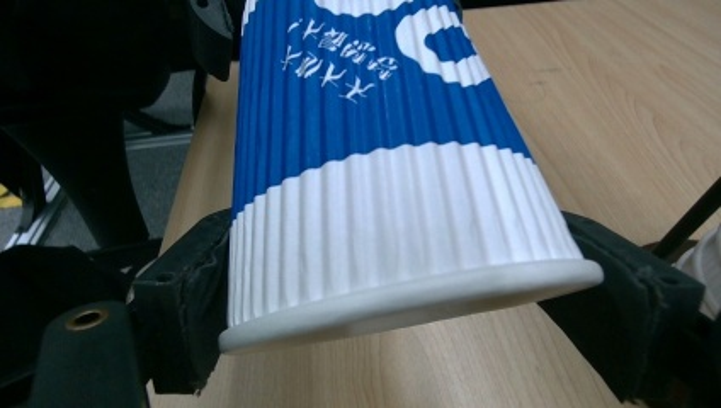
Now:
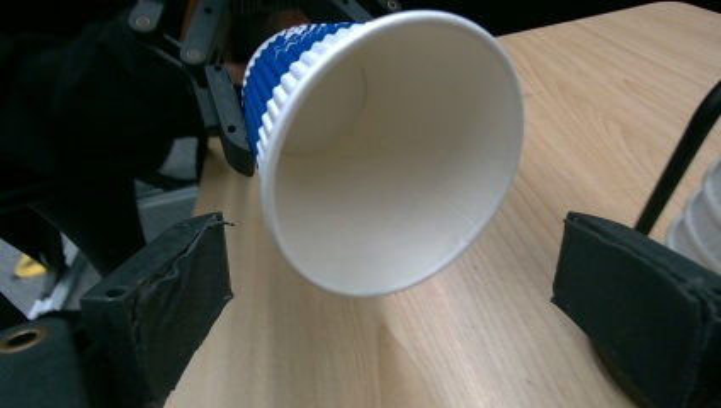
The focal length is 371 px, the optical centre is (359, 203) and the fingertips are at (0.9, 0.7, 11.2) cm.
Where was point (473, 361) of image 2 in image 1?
[481, 342]
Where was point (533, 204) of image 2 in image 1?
[554, 185]
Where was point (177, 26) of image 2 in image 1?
out of view
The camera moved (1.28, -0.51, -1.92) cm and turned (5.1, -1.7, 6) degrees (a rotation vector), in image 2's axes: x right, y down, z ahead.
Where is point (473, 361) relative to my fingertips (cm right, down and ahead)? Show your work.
In image 1: (481, 342)
Lens distortion: small
Corrected for the turn = (481, 342) rotated by (-5.1, 1.7, -6) degrees = (515, 368)
Disparity in x = 515 - 473 = 42 px
Pixels from centre = 515 - 359 = 156 px
Depth = (focal length * move right - pixels from centre * move ahead) / disparity = (371 * 1.28 - 156 * (-1.92)) / 42 = (474.88 - (-299.52)) / 42 = 774.4 / 42 = 18.4 cm
Right of the camera = (x - centre x) * depth / focal length = (473 - 359) * 18.4 / 371 = 5.7 cm
Down from the camera = (y - centre y) * depth / focal length = (361 - 203) * 18.4 / 371 = 7.8 cm
Offset = (right, down, depth) - fingertips = (5.7, 7.8, 18.4) - (0.9, 0.7, 11.2) = (4.8, 7.1, 7.2) cm
Between the fingers? no
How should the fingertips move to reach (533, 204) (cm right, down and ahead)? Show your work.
In image 1: (554, 185)
Lens distortion: small
Corrected for the turn = (554, 185) rotated by (-5.1, 1.7, -6) degrees = (566, 197)
Disparity in x = 566 - 533 = 33 px
Pixels from centre = 566 - 359 = 207 px
Depth = (focal length * move right - pixels from centre * move ahead) / disparity = (371 * 1.28 - 207 * (-1.92)) / 33 = (474.88 - (-397.44)) / 33 = 872.32 / 33 = 26.4 cm
Right of the camera = (x - centre x) * depth / focal length = (533 - 359) * 26.4 / 371 = 12.4 cm
Down from the camera = (y - centre y) * depth / focal length = (204 - 203) * 26.4 / 371 = 0.1 cm
Offset = (right, down, depth) - fingertips = (12.4, 0.1, 26.4) - (0.9, 0.7, 11.2) = (11.5, -0.6, 15.2) cm
Between the fingers? no
